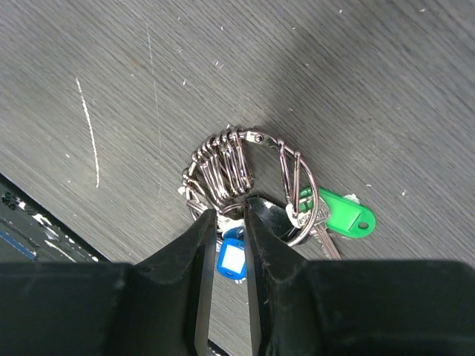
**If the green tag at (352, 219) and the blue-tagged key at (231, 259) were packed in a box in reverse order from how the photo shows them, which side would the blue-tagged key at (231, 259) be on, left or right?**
Right

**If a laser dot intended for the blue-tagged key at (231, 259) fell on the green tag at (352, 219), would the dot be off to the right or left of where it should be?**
Right

